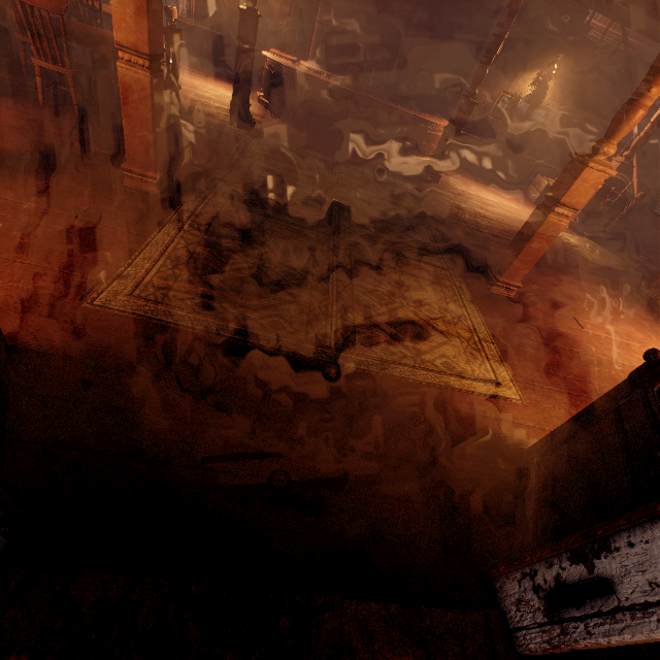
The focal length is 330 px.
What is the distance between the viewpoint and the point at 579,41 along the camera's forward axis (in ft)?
26.5

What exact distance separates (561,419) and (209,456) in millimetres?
2885

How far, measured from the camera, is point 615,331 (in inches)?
179

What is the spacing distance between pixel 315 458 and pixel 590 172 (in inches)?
154

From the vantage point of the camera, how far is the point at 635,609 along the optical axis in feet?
3.76

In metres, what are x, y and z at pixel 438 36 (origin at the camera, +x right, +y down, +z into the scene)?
(3.00, -8.08, 9.09)

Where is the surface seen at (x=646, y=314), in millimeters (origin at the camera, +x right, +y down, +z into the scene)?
(5264, -266, 5496)

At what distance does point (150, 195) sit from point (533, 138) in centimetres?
1067

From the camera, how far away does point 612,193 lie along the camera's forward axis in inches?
353

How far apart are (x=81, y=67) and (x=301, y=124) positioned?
4.74 meters

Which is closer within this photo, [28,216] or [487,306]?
[28,216]

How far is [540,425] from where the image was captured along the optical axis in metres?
2.74

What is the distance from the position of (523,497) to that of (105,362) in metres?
2.71

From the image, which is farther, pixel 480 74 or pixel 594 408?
pixel 480 74

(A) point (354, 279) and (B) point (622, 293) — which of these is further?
(B) point (622, 293)

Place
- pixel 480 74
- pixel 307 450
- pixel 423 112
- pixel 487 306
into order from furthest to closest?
pixel 423 112 > pixel 480 74 > pixel 487 306 > pixel 307 450

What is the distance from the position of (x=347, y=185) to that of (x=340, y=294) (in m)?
3.20

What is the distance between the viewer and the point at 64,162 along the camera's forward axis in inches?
138

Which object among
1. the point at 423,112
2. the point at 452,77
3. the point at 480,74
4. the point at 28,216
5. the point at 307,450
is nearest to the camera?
the point at 307,450

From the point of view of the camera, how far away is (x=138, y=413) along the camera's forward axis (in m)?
1.83

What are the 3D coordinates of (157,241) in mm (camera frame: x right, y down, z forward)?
(-1549, -791, 2959)

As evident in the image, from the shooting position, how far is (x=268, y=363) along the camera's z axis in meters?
2.36

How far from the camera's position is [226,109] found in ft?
22.7
